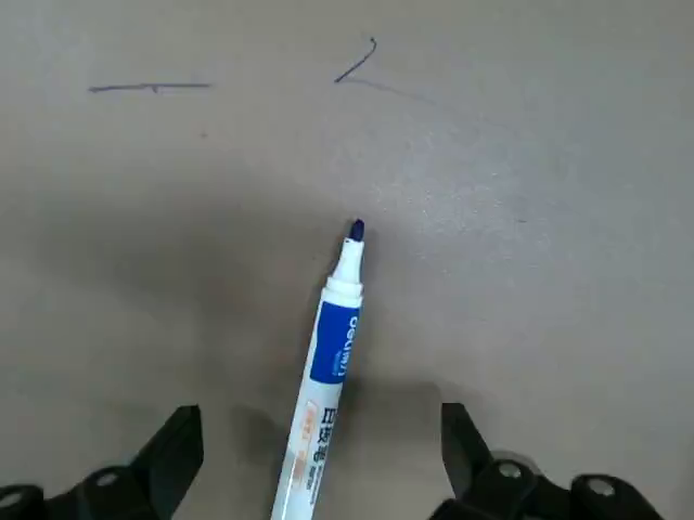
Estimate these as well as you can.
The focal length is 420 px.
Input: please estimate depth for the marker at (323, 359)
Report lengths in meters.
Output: Roughly 0.147 m
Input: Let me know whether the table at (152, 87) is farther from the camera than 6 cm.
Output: Yes
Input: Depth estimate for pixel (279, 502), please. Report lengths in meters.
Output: Roughly 0.156 m
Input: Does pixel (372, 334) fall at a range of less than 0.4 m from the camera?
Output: Yes
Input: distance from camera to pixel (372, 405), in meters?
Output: Roughly 0.161 m
